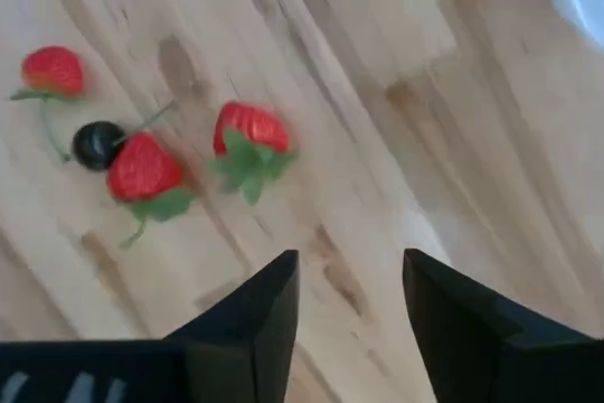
Poking the red strawberry at (x=147, y=172) so it moves toward the image's vertical centre line: left or right side?
Left
If the gripper moved left, as seen from its wrist camera, would that carry it toward the dark cherry at (x=98, y=139)?
Yes
